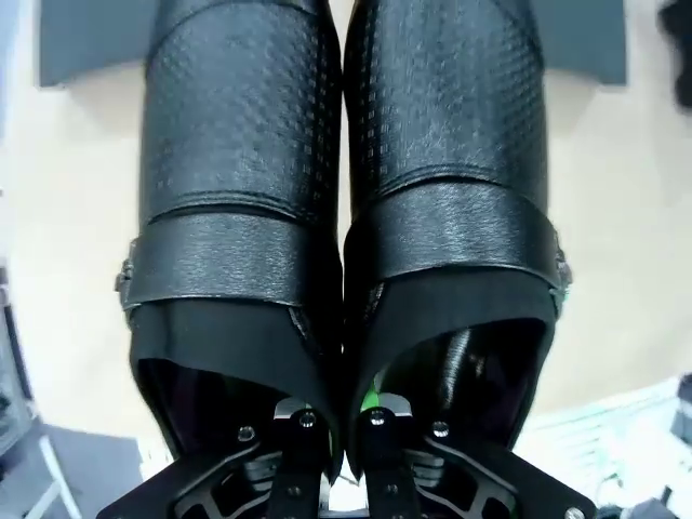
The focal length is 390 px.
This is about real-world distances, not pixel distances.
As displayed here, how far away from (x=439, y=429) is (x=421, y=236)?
0.179 feet

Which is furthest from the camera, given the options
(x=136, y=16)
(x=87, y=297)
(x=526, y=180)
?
(x=87, y=297)

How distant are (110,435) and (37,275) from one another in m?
0.203

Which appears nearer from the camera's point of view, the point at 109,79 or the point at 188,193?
the point at 188,193

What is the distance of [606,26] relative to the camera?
0.281 m

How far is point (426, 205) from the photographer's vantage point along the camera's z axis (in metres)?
0.098

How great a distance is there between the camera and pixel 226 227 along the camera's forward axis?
0.091m

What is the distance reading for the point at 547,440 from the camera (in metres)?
0.582

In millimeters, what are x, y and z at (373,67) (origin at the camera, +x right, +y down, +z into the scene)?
(9, -62, 112)

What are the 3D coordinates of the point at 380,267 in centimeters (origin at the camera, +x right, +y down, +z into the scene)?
(0.9, 0.1, 10.2)

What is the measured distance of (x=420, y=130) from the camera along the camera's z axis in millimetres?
104

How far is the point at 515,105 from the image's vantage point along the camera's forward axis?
0.105 metres

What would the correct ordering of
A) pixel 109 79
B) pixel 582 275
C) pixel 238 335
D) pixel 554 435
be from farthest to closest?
pixel 554 435
pixel 582 275
pixel 109 79
pixel 238 335

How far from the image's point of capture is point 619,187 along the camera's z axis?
38.8 cm

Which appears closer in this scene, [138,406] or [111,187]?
[111,187]

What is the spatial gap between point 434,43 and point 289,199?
0.065 metres

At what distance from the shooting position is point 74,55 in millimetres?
253

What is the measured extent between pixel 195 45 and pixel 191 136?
1.21 inches

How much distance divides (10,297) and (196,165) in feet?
1.437

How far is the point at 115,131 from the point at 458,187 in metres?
0.367

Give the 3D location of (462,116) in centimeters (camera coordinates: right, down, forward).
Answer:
(3.3, -4.2, 10.2)

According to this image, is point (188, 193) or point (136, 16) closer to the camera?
point (188, 193)

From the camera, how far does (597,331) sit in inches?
16.18
